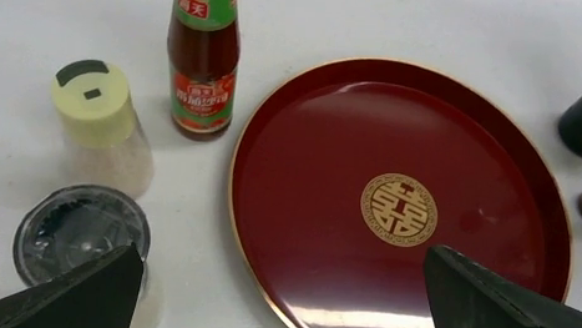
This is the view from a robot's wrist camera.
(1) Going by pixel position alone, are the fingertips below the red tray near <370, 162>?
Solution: yes
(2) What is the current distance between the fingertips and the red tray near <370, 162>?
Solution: ~305 mm
